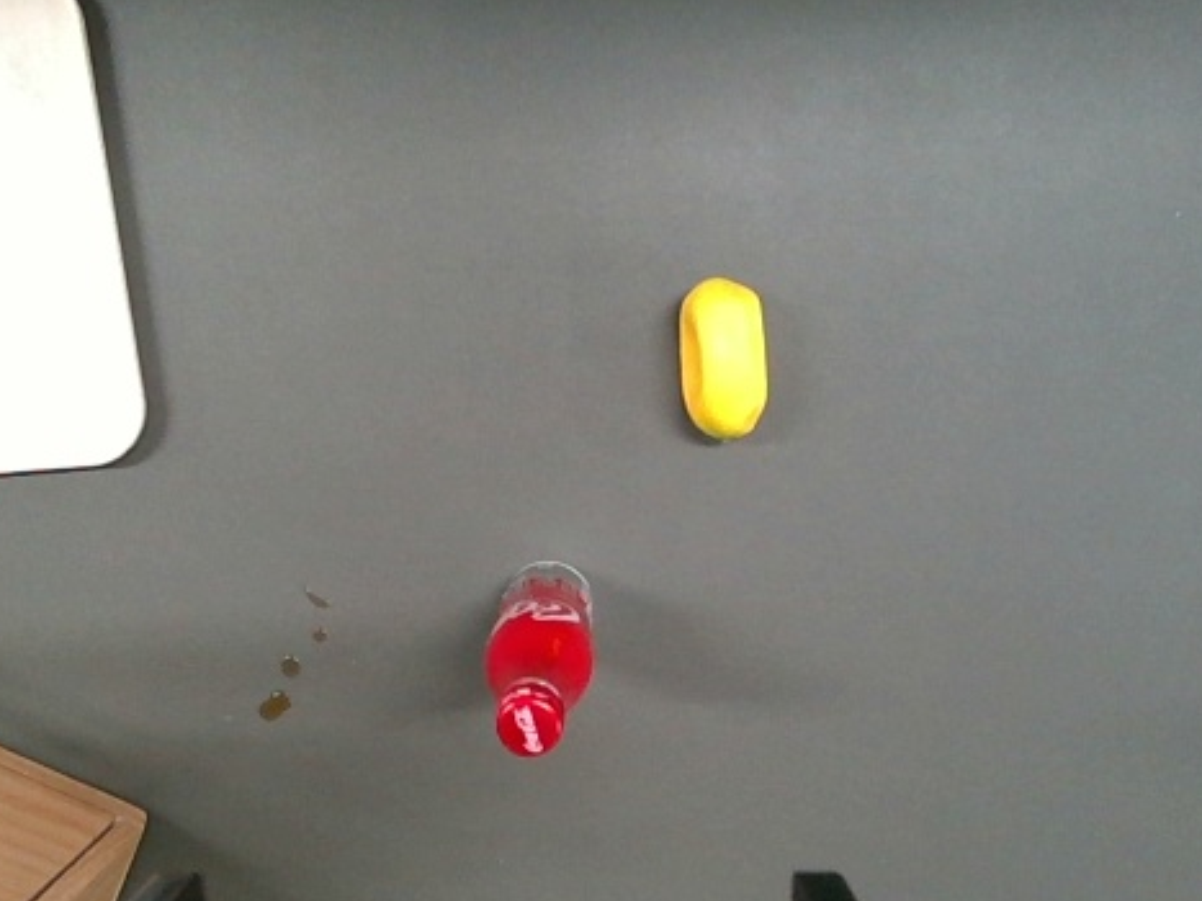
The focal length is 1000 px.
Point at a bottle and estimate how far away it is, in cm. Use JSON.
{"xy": [541, 652], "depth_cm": 44.4}
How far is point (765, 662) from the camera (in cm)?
58.5
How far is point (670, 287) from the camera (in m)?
0.54
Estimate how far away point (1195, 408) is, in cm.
54.7
